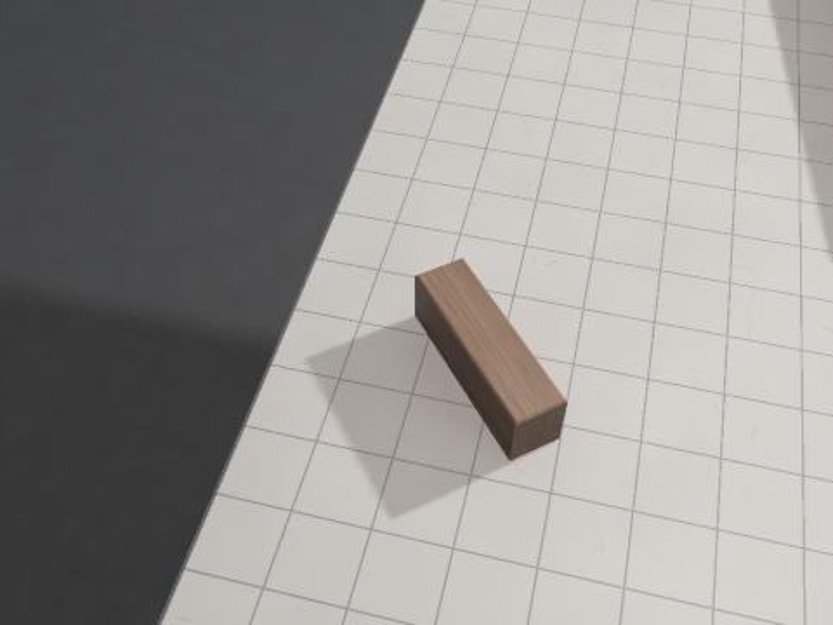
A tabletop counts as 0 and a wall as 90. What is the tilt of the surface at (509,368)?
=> 0°
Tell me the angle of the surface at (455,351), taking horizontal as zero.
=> 89°
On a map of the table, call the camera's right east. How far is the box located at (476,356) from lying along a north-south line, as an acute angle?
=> 27°
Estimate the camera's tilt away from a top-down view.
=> 39°
